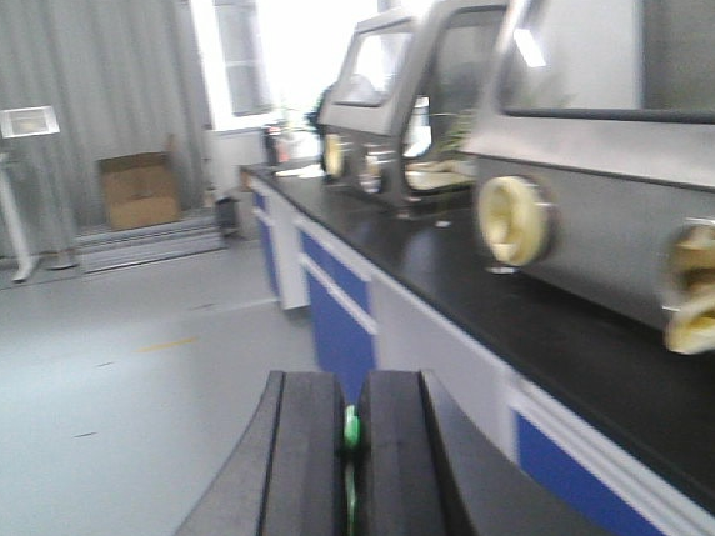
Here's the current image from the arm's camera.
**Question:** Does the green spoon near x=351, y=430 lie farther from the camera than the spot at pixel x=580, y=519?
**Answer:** yes

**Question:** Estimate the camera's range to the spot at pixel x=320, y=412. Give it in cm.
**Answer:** 10.2 centimeters

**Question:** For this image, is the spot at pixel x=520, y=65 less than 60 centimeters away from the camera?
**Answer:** no

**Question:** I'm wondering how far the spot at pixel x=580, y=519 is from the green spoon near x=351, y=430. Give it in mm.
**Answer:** 38 millimeters

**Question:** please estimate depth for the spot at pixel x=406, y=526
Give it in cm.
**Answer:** 8.1 centimeters

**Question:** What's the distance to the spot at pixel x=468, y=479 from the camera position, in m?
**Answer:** 0.085 meters

